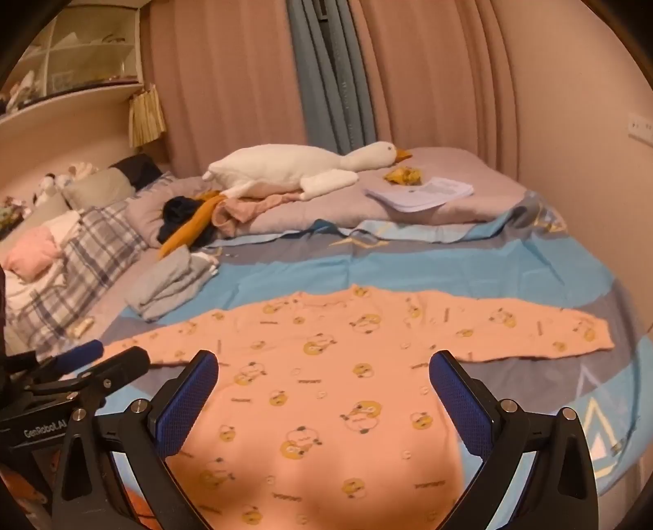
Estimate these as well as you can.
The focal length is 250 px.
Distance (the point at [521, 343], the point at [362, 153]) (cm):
97
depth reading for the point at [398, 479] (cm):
18
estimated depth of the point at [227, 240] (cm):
80
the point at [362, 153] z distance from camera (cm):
102
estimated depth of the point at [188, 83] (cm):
114
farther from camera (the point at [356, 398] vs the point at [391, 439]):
point at [356, 398]
